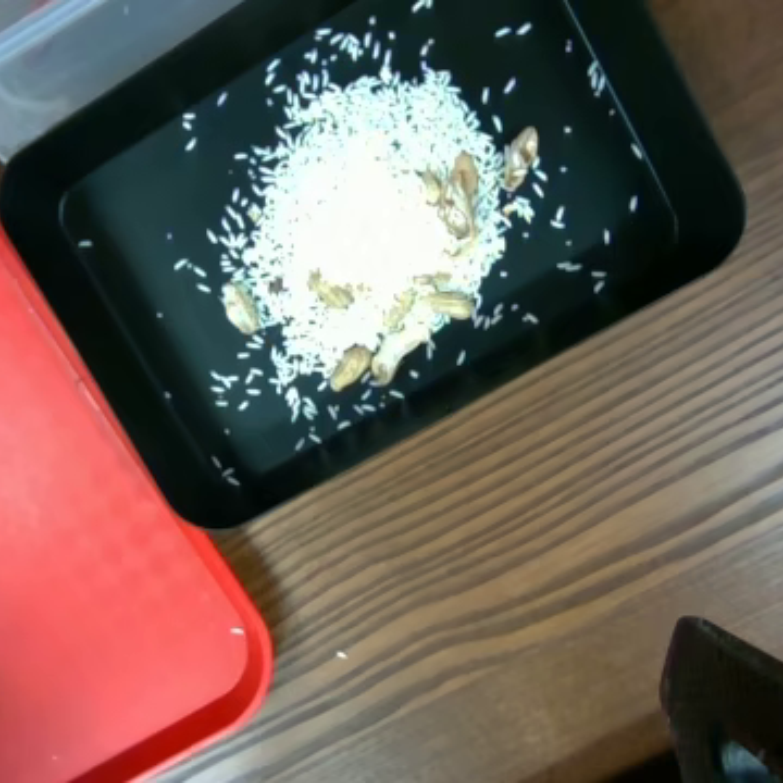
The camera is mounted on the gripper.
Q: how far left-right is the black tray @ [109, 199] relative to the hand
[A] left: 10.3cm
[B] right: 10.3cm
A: [A]
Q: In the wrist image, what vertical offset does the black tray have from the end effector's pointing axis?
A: up: 1.5cm
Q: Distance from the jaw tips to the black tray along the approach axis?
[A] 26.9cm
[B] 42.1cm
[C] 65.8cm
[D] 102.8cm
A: [A]
